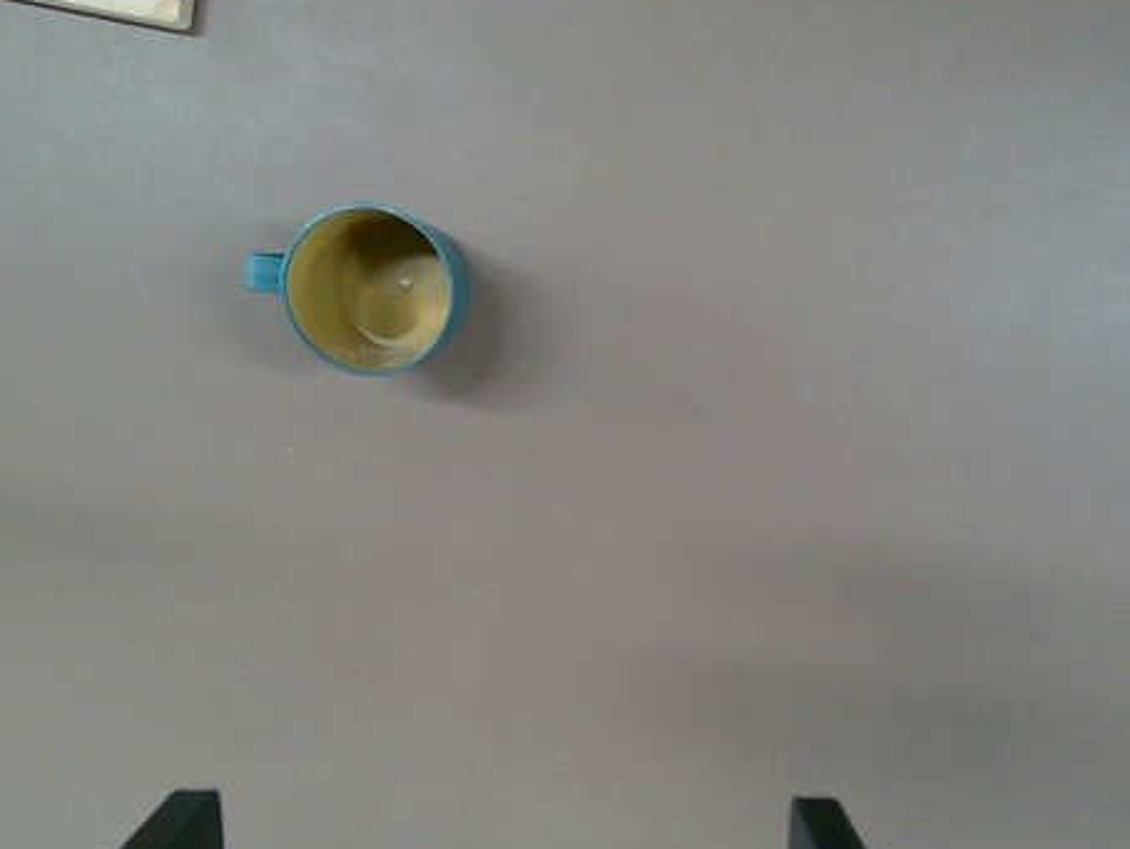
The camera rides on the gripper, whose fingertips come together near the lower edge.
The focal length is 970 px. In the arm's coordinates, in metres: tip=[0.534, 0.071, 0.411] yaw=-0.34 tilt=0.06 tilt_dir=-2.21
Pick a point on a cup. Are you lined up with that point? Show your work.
Cup: at (369, 282)
Spot straight below the gripper: (566, 445)
Error right in the picture ≈ -0.113 m
Error up in the picture ≈ 0.097 m
Picture right, in the arm's axes = (cos(yaw), sin(yaw)) = (cos(-0.34), sin(-0.34)) = (0.943, -0.333)
Picture up, in the arm's axes = (-sin(yaw), cos(yaw)) = (0.333, 0.943)
Move = error right · picture right + error up · picture up = -0.113 · (0.943, -0.333) + 0.097 · (0.333, 0.943) = (-0.074, 0.129) m
New position = tip + move = (0.534, 0.071) + (-0.074, 0.129) = (0.460, 0.200) m
Length of the move = √((-0.074)² + 0.129²) = 0.149 m
Lined up (within 0.02 m)? 0.149 ≥ 0.02, so no
